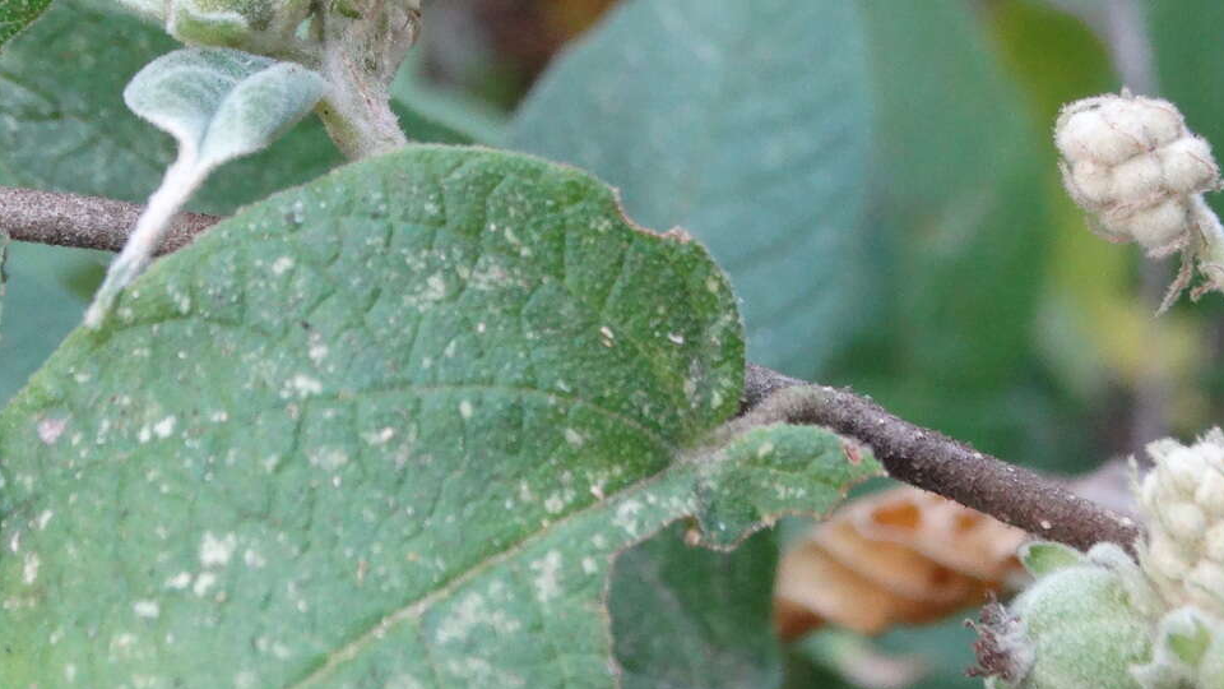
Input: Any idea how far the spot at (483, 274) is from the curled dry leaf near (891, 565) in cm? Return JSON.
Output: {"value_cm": 4}
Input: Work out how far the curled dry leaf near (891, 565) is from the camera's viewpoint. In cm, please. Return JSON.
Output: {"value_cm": 14}
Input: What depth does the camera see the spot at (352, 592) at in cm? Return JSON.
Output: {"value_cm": 10}
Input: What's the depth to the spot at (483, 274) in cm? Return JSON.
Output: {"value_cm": 11}
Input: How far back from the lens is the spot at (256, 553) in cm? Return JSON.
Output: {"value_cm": 10}
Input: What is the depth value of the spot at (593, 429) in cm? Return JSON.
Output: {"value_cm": 11}
